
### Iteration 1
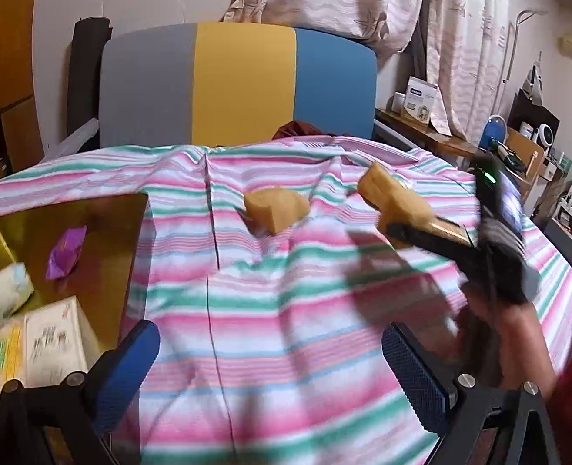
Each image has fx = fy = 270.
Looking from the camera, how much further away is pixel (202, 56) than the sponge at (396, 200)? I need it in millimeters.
488 millimetres.
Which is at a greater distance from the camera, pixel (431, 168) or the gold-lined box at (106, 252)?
Pixel (431, 168).

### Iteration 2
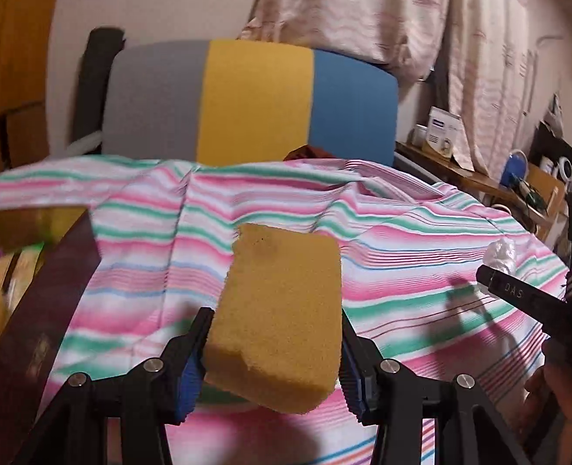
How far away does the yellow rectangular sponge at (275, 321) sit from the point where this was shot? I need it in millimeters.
90 millimetres.
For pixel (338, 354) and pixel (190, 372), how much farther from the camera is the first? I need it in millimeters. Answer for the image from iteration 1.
35 millimetres.
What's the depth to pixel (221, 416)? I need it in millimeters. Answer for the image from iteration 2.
115 millimetres.
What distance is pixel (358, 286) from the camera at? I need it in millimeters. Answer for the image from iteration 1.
274 millimetres.
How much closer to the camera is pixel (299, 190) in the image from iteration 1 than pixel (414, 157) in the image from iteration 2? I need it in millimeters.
690 millimetres.
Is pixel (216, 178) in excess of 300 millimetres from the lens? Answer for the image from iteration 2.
Yes.
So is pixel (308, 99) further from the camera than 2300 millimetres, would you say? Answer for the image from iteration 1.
No.
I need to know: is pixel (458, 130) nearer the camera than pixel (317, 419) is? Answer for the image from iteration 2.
No.
